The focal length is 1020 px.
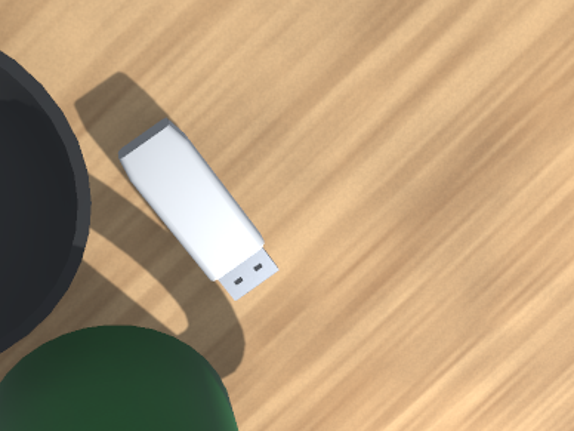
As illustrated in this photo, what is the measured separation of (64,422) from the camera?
8.99 inches

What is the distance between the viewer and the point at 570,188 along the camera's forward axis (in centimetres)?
28.5

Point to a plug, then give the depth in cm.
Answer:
(197, 208), 25.5 cm

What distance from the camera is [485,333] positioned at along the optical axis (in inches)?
11.63

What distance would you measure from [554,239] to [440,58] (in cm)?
6.5

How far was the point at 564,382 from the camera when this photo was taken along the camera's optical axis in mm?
306

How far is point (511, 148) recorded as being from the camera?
278 mm

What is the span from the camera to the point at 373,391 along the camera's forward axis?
29.4cm

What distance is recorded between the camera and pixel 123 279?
269 mm

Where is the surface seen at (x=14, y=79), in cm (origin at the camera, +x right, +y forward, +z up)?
(-5.8, 22.6, 2.9)

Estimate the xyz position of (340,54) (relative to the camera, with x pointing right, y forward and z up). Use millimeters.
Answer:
(14, 260, 41)

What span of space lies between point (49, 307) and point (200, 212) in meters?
0.042

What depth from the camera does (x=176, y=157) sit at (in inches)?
9.86
